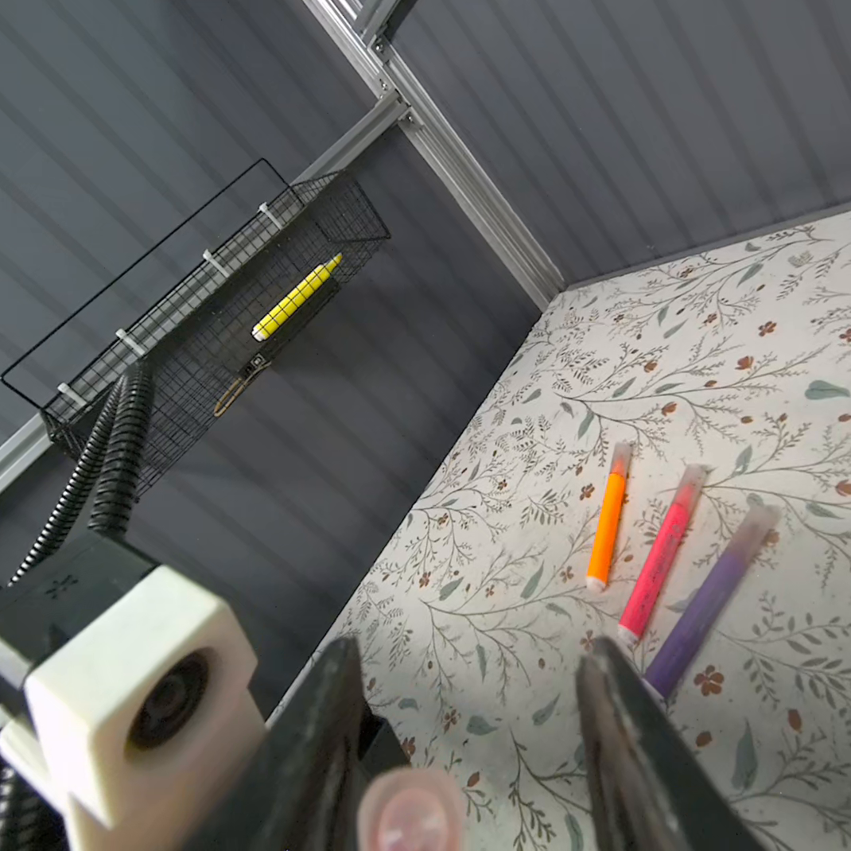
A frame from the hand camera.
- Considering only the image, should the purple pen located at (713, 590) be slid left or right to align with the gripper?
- Left.
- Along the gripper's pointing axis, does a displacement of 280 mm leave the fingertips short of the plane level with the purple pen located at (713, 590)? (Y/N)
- N.
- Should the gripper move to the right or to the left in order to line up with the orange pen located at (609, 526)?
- Right.
